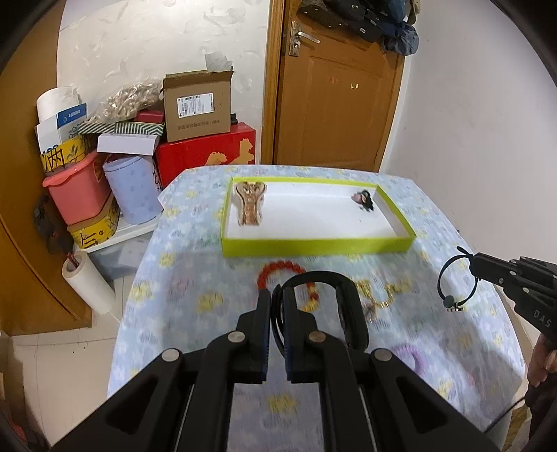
Calculate the distance from the surface at x=445, y=159 to the wooden door at x=334, y=94.
78.5 cm

